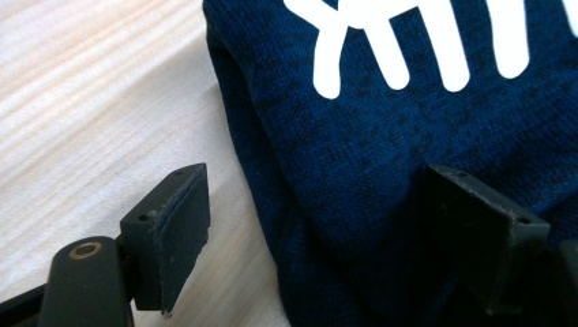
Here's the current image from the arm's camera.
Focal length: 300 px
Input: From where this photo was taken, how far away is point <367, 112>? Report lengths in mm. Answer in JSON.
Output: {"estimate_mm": 92}
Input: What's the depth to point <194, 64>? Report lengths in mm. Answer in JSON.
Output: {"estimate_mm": 127}
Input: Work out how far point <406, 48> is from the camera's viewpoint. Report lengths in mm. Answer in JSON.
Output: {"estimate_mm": 101}
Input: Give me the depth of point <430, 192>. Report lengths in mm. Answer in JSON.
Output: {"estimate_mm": 93}
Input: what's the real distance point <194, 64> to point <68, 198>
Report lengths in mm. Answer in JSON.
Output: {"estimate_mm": 70}
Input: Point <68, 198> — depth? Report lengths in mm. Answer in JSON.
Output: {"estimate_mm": 104}
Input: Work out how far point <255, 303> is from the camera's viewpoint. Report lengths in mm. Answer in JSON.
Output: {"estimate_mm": 106}
